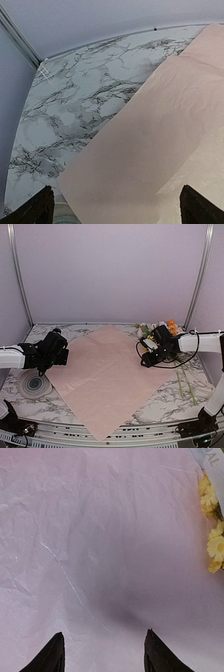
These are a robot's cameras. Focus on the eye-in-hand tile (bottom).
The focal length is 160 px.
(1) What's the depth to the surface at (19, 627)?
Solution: 142 mm
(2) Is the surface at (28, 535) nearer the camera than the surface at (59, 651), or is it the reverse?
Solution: the surface at (59, 651)
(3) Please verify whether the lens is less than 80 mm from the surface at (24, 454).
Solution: no
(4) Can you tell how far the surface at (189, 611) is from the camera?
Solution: 134 mm
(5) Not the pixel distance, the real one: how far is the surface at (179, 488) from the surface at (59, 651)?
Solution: 166 mm
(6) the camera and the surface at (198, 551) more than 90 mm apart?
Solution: yes
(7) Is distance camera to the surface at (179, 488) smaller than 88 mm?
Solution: no
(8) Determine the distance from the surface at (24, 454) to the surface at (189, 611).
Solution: 256 mm
